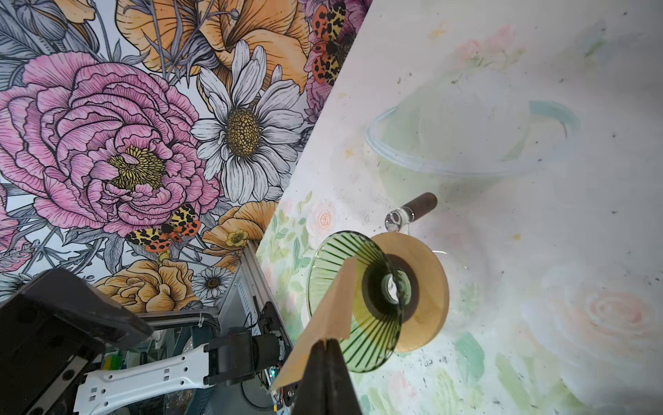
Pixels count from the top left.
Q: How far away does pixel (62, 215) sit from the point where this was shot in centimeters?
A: 45.6 cm.
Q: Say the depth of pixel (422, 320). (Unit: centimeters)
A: 19.0 cm.
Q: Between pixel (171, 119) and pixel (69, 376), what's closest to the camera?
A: Pixel (69, 376).
